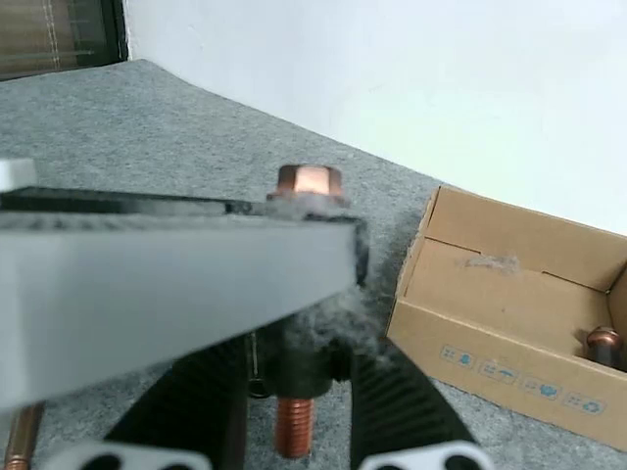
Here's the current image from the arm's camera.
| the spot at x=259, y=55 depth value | 22 inches. |
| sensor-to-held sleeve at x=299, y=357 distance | 4 inches. |
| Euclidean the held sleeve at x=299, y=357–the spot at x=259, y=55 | 21 inches. |
